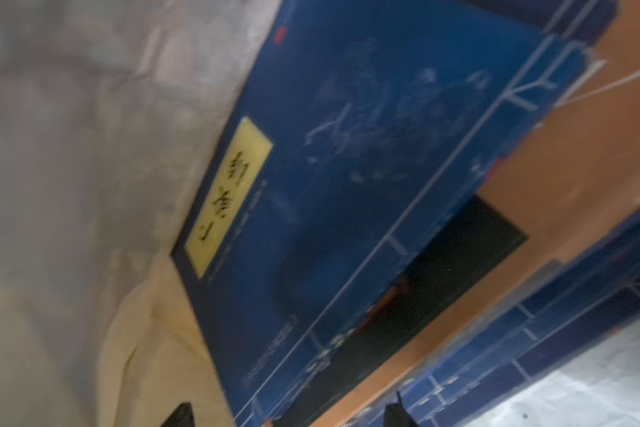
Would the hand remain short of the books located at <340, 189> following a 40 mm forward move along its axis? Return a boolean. true
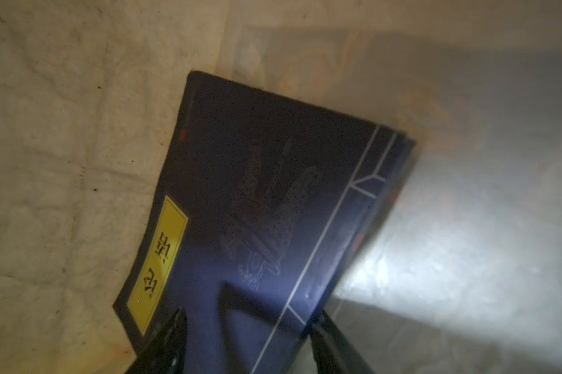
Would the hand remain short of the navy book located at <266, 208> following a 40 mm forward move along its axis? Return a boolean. false
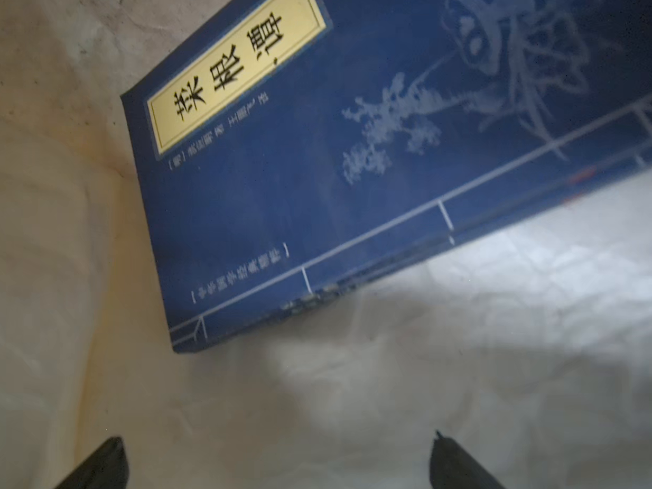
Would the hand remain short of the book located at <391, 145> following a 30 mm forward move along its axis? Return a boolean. true
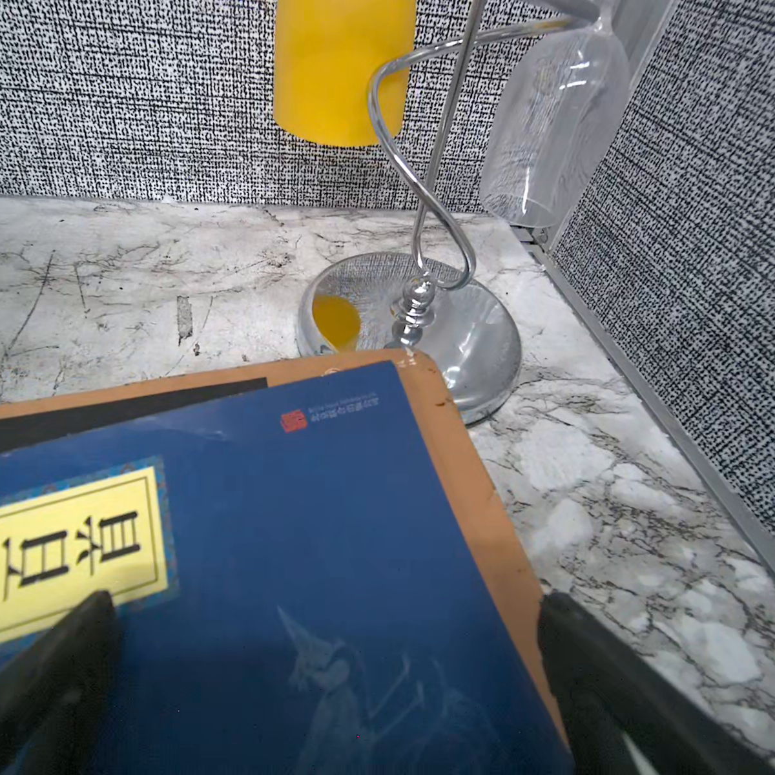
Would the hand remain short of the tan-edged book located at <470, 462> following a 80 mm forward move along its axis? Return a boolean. false
